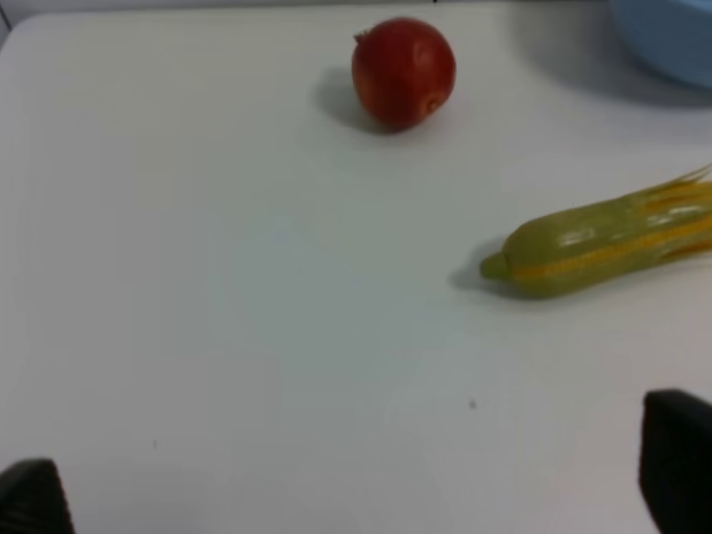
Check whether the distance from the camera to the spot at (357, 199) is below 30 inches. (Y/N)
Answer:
Y.
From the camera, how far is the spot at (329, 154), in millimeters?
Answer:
~469 millimeters.
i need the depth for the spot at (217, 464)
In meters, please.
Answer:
~0.328 meters.
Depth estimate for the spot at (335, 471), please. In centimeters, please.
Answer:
~32.5 centimeters.
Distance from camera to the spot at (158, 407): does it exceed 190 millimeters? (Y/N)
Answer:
Y.
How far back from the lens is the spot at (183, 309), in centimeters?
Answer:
~38.7 centimeters.
